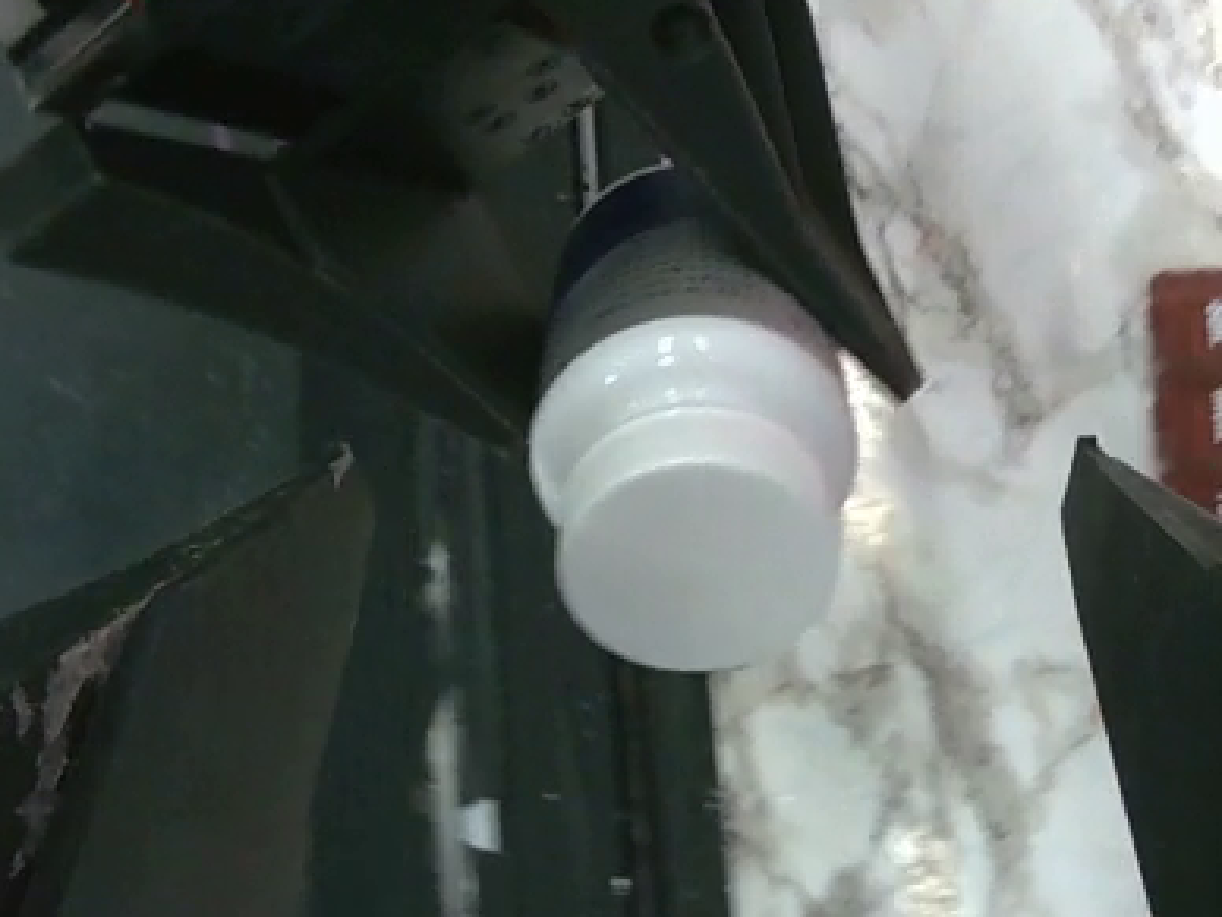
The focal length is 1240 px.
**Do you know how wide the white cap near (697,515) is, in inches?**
1.5 inches wide.

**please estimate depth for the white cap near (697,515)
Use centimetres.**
Its depth is about 16.5 centimetres.

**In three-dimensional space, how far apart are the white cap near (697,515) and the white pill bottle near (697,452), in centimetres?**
Close to 0.9 centimetres.

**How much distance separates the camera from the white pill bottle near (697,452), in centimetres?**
Around 16.3 centimetres.

